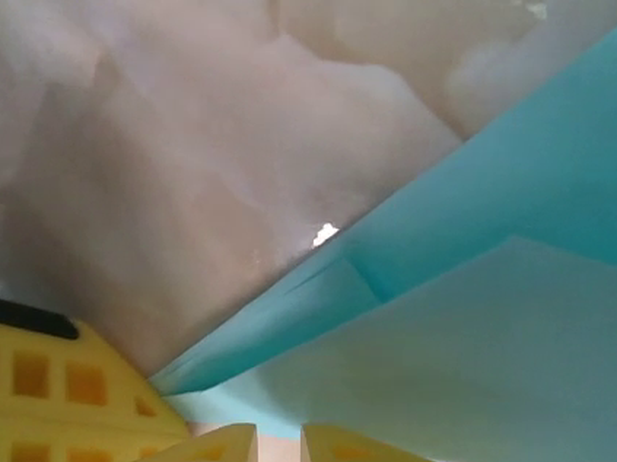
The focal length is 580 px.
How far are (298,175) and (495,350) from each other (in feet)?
0.138

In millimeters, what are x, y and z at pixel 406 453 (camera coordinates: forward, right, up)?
(78, 13, -30)

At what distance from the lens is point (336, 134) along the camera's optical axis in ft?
0.297

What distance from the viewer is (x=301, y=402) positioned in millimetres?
112

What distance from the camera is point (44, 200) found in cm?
12.5

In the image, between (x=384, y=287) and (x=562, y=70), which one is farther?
(x=384, y=287)

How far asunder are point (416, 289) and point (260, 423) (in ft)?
0.160

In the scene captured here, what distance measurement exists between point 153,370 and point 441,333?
68 mm

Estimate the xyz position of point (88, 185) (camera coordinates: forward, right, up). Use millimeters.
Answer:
(117, -46, 9)

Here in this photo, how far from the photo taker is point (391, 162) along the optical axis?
0.088m

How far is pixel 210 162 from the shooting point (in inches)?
4.03

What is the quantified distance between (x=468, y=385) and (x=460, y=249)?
0.080 feet

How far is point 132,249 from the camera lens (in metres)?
0.119

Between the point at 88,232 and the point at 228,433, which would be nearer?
the point at 228,433

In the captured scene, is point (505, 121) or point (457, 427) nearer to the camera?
point (505, 121)

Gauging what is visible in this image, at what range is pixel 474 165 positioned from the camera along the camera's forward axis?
82 mm

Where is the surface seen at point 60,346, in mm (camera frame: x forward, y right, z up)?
(116, -52, -24)

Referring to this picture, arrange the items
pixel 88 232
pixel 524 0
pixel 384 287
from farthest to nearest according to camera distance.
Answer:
pixel 88 232, pixel 384 287, pixel 524 0

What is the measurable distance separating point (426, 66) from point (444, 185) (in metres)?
0.017

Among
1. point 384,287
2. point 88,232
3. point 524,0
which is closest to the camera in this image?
point 524,0

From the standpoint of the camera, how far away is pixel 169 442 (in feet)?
0.397

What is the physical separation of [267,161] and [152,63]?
0.090ft

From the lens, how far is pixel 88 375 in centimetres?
11.9
